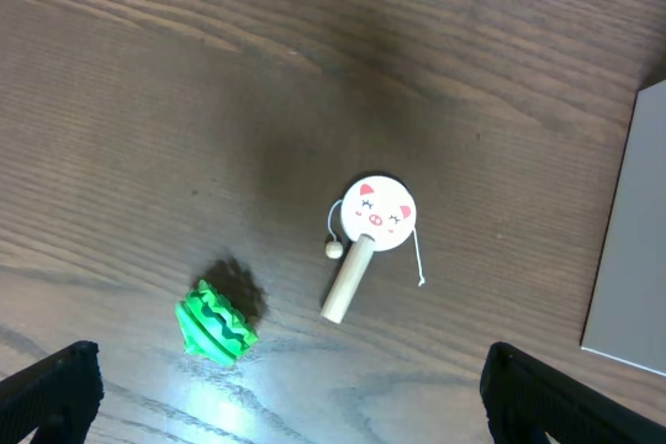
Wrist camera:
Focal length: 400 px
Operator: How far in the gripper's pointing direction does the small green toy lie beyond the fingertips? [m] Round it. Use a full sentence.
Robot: In the pointing direction, the distance still to close between the jaws and the small green toy is 0.10 m.
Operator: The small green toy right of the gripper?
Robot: No
